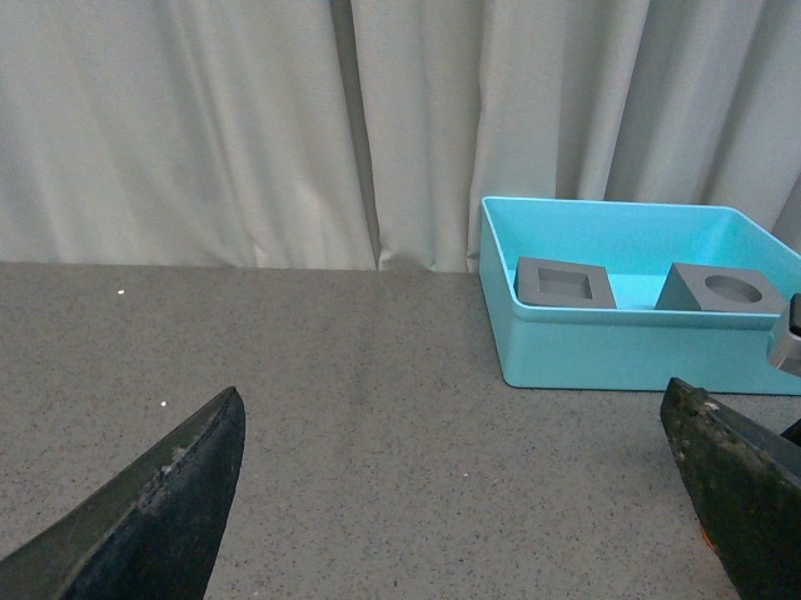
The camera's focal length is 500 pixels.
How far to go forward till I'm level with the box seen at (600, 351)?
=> The box seen at (600, 351): 11.4 in.
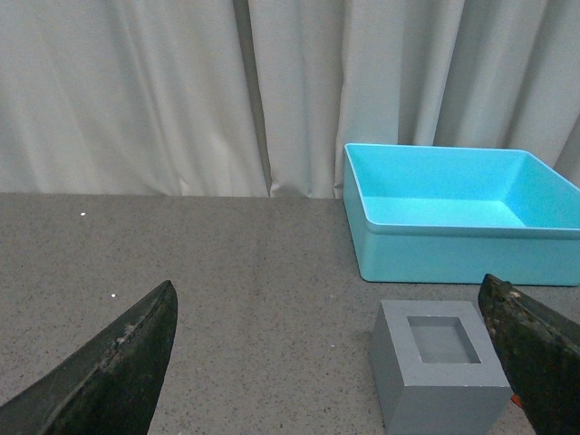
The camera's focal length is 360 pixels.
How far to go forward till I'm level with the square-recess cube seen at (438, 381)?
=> The square-recess cube seen at (438, 381): 4.0 in.
